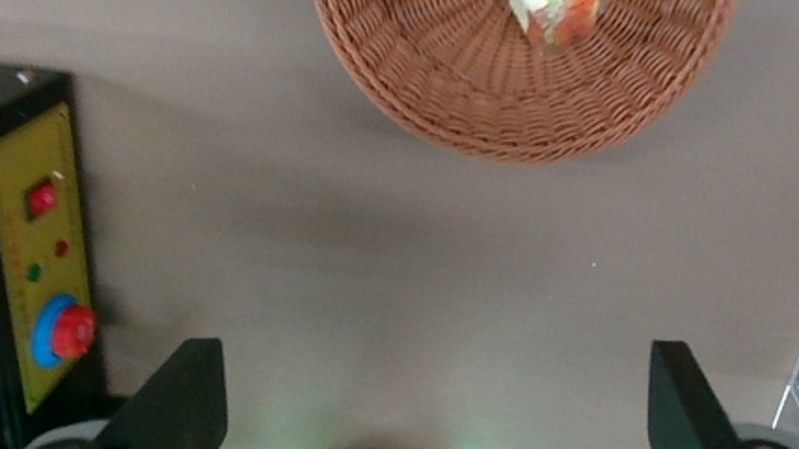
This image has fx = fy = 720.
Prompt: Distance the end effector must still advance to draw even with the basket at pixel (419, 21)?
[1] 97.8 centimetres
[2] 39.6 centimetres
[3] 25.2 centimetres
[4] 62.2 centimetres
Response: 2

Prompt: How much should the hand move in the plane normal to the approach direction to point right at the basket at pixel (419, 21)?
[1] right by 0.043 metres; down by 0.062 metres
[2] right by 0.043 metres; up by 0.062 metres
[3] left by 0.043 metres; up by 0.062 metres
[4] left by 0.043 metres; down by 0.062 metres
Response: 3

